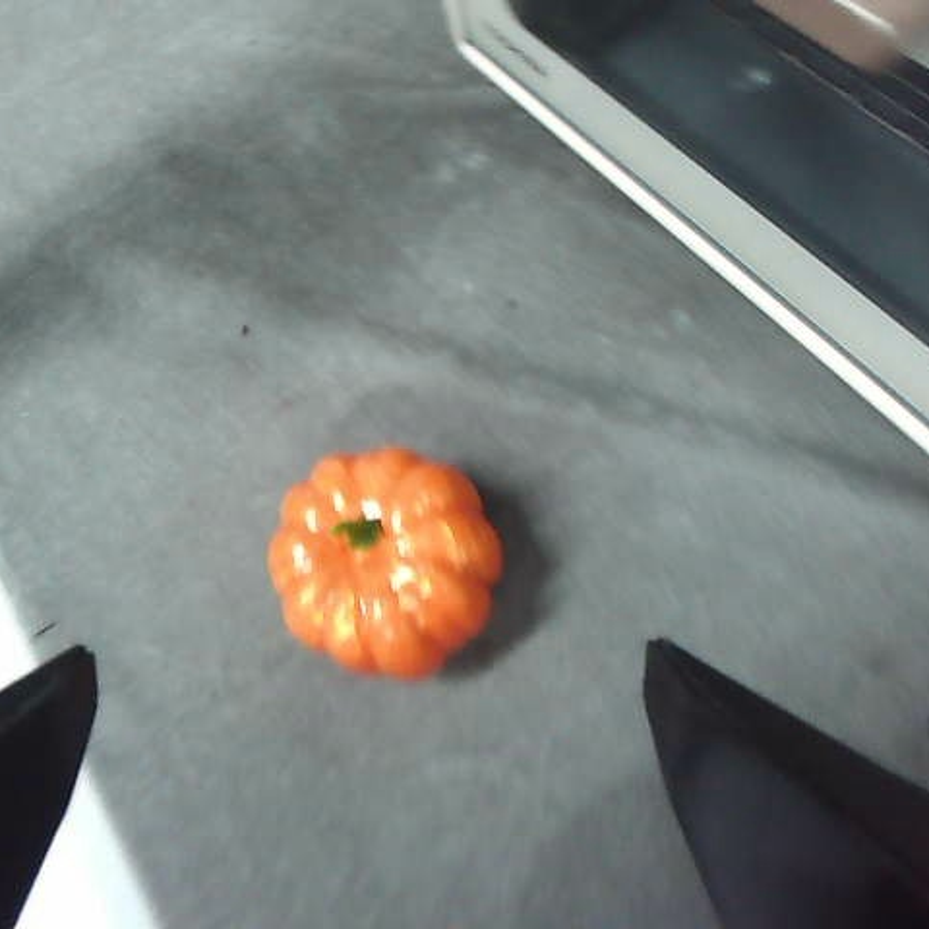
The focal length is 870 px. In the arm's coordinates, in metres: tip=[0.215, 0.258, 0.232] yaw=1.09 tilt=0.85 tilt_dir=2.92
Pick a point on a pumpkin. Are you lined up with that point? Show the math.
Pumpkin: pixel (384, 562)
Going straight down, the gripper lands at: (530, 796)
Error right in the picture ≈ -0.038 m
Error up in the picture ≈ 0.070 m
Picture right, in the arm's axes = (cos(yaw), sin(yaw)) = (cos(1.09), sin(1.09)) = (0.462, 0.887)
Picture up, in the arm's axes = (-sin(yaw), cos(yaw)) = (-0.887, 0.462)
Move = error right * picture right + error up * picture up = -0.038 * (0.462, 0.887) + 0.070 * (-0.887, 0.462) = (-0.080, -0.001) m
Goal = tip + move = (0.215, 0.258) + (-0.080, -0.001) = (0.135, 0.257) m
Distance to move = sqrt((-0.080)^2 + (-0.001)^2) = 0.080 m
Lined up (within 0.02 m)? 0.080 >= 0.02, so no
